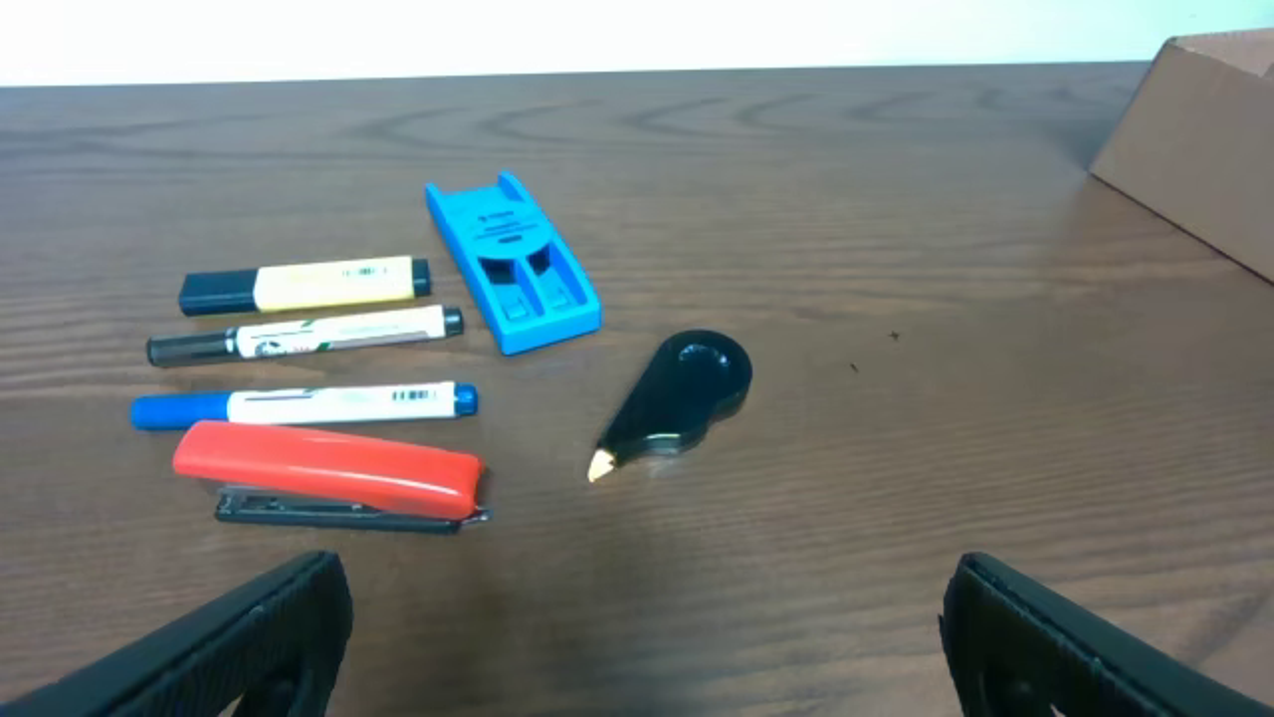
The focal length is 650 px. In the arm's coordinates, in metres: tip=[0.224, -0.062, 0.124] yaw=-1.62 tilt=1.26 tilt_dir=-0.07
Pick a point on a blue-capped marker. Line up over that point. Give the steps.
Blue-capped marker: at (409, 401)
Going straight down, the gripper lands: below the picture
Error right in the picture ≈ -0.091 m
Error up in the picture ≈ 0.142 m
Picture right, in the arm's axes = (cos(yaw), sin(yaw)) = (cos(-1.62), sin(-1.62)) = (-0.049, -0.999)
Picture up, in the arm's axes = (-sin(yaw), cos(yaw)) = (0.999, -0.049)
Move = error right × picture right + error up × picture up = -0.091 × (-0.049, -0.999) + 0.142 × (0.999, -0.049) = (0.146, 0.084) m
Target = tip + move = (0.224, -0.062) + (0.146, 0.084) = (0.370, 0.022) m
Distance to move = √(0.146² + 0.084²) = 0.168 m
Lined up to begin with (within 0.02 m)? 0.168 ≥ 0.02, so no
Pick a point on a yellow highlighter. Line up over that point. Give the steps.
Yellow highlighter: at (285, 287)
Going straight down, the gripper lands: below the picture
Error right in the picture ≈ -0.170 m
Error up in the picture ≈ 0.209 m
Picture right, in the arm's axes = (cos(yaw), sin(yaw)) = (cos(-1.62), sin(-1.62)) = (-0.049, -0.999)
Picture up, in the arm's axes = (-sin(yaw), cos(yaw)) = (0.999, -0.049)
Move = error right × picture right + error up × picture up = -0.170 × (-0.049, -0.999) + 0.209 × (0.999, -0.049) = (0.217, 0.160) m
Target = tip + move = (0.224, -0.062) + (0.217, 0.160) = (0.441, 0.098) m
Distance to move = √(0.217² + 0.160²) = 0.270 m
Lined up to begin with (within 0.02 m)? 0.270 ≥ 0.02, so no
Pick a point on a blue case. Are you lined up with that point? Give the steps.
Blue case: at (520, 267)
Going straight down, the gripper lands: below the picture
Error right in the picture ≈ -0.055 m
Error up in the picture ≈ 0.227 m
Picture right, in the arm's axes = (cos(yaw), sin(yaw)) = (cos(-1.62), sin(-1.62)) = (-0.049, -0.999)
Picture up, in the arm's axes = (-sin(yaw), cos(yaw)) = (0.999, -0.049)
Move = error right × picture right + error up × picture up = -0.055 × (-0.049, -0.999) + 0.227 × (0.999, -0.049) = (0.229, 0.044) m
Target = tip + move = (0.224, -0.062) + (0.229, 0.044) = (0.453, -0.018) m
Distance to move = √(0.229² + 0.044²) = 0.233 m
Lined up (within 0.02 m)? 0.233 ≥ 0.02, so no
